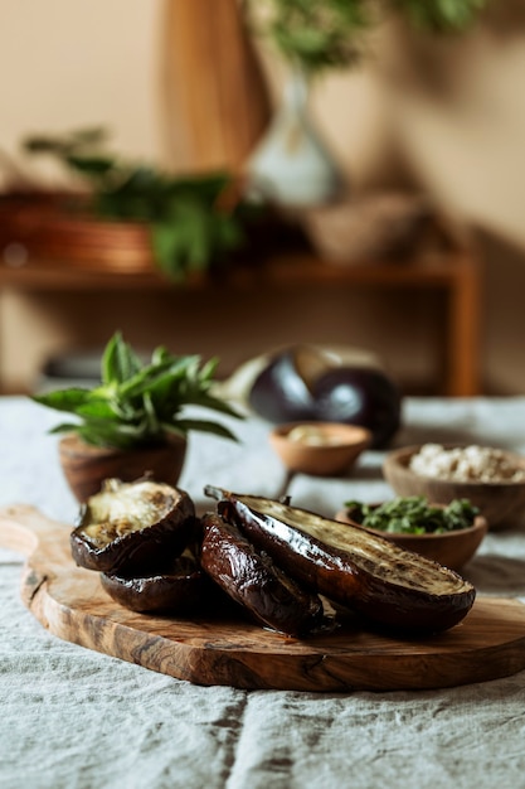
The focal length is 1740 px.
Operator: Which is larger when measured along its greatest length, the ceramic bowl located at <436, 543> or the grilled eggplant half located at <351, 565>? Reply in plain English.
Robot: I'd go with the grilled eggplant half.
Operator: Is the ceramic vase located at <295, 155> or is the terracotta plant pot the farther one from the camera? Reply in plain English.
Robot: The ceramic vase is deeper.
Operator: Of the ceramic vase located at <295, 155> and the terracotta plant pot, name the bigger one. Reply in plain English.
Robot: The ceramic vase is the bigger object.
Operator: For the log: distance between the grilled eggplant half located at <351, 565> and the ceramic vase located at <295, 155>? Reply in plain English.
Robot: Estimated: 5.3 ft.
